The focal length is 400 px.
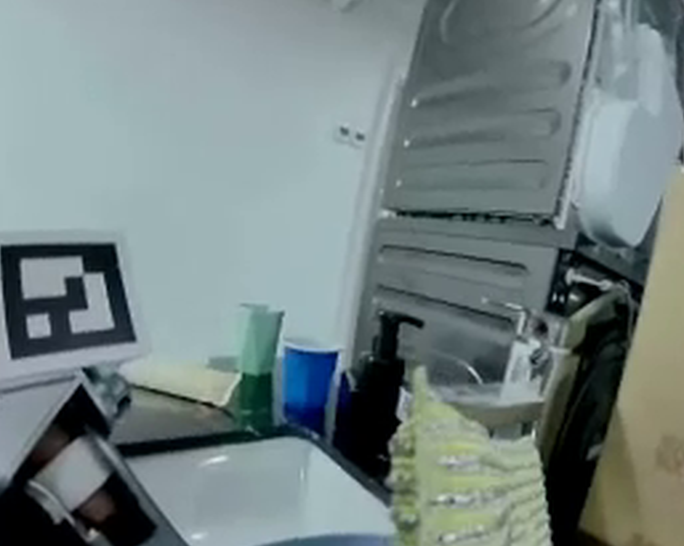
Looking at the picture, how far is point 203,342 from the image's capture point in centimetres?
227.5

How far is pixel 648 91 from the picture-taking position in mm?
615

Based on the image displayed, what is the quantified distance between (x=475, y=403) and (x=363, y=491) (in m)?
0.181

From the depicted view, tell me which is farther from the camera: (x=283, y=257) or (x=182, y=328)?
(x=283, y=257)

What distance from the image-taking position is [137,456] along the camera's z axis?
34.1 cm

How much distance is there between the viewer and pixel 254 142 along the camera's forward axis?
231.5 centimetres

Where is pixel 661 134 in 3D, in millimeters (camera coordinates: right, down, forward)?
(592, -318, 639)

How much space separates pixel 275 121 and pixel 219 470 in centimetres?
224.3

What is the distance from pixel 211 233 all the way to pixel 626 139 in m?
2.038

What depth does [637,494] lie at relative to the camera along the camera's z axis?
0.697 feet

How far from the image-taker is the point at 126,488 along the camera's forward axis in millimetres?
151

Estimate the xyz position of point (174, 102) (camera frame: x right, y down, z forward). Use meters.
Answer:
(-0.848, -0.853, 2.079)

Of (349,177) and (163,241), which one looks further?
(349,177)

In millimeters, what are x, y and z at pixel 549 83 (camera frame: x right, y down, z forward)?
(329, -346, 631)

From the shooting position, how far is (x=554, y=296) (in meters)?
0.579

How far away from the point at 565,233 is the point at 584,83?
26.2 centimetres

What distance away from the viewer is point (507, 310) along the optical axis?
0.635 meters

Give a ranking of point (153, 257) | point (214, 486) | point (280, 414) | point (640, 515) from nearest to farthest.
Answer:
point (640, 515)
point (214, 486)
point (280, 414)
point (153, 257)

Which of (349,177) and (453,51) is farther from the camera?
(349,177)

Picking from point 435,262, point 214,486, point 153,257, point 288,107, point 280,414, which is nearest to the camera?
point 214,486

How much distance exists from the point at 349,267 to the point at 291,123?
36.49 inches

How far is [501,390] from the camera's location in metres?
0.245

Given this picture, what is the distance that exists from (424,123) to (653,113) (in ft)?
1.525
